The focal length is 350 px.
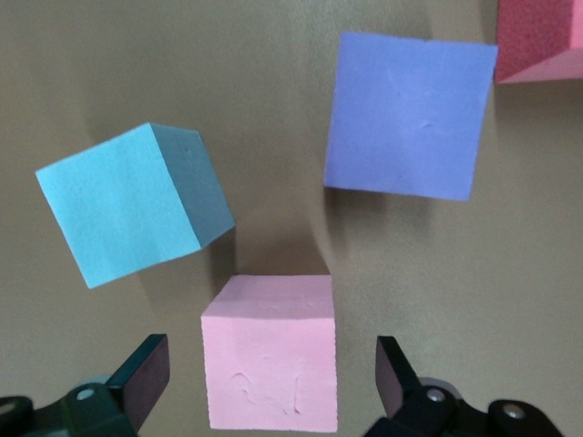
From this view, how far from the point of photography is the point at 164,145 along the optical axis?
0.15 meters

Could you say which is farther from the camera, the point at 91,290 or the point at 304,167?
the point at 91,290

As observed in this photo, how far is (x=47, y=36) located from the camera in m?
0.21

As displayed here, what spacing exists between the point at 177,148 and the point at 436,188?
0.12m

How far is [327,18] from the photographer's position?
0.626 feet

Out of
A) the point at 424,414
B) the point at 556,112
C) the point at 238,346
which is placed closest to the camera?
the point at 424,414

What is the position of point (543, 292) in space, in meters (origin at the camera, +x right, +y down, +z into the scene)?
(0.146, 0.041, 0.206)

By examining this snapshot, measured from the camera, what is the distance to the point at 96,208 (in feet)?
0.51

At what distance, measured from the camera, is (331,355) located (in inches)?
6.35

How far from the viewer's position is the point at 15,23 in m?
0.21

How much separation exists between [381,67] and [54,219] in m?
0.22

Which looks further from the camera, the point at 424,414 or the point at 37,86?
the point at 37,86

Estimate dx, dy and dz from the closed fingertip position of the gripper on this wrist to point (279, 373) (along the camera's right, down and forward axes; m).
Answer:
(0.003, 0.009, 0.000)

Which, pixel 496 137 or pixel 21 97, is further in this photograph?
pixel 21 97

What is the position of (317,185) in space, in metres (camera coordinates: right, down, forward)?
(0.013, -0.022, 0.207)

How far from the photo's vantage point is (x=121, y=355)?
0.24 metres

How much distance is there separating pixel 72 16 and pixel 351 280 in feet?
0.74

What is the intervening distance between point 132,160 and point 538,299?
23.3 cm

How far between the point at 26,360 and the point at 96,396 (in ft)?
0.65

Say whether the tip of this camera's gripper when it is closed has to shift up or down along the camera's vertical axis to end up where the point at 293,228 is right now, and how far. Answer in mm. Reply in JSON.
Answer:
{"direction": "up", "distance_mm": 59}

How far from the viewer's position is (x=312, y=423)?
16.8cm

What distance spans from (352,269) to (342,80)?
11.4cm

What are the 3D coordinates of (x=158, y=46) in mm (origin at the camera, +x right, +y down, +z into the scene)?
(-78, -101, 201)

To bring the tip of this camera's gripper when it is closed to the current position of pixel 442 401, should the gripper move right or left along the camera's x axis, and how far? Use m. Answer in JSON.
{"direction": "right", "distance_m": 0.053}

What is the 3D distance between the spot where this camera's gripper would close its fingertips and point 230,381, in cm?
2.4

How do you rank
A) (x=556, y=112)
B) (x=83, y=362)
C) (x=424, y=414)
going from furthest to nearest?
(x=83, y=362) → (x=556, y=112) → (x=424, y=414)

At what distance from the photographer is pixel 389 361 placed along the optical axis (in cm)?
12.8
